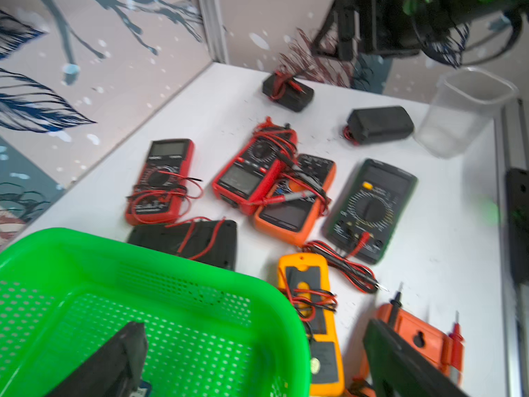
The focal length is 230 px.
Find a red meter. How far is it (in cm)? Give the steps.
Location: (242, 185)
Edges: (228, 203), (285, 125)
Span in pixels = sqrt((285 - 228)**2 + (203 - 125)**2) = 97 px
Real span ~ 16.6 cm
Distance = focal length * real span / span in pixels = 230 * 16.6 / 97 = 39.4 cm
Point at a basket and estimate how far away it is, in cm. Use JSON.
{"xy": [65, 286], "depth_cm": 32.9}
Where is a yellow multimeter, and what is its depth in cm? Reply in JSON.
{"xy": [304, 268], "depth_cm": 29.3}
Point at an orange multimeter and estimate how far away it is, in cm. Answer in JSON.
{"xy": [285, 220], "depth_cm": 33.3}
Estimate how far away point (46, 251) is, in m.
0.291
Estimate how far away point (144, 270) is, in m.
0.269
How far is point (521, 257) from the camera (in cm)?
30.6
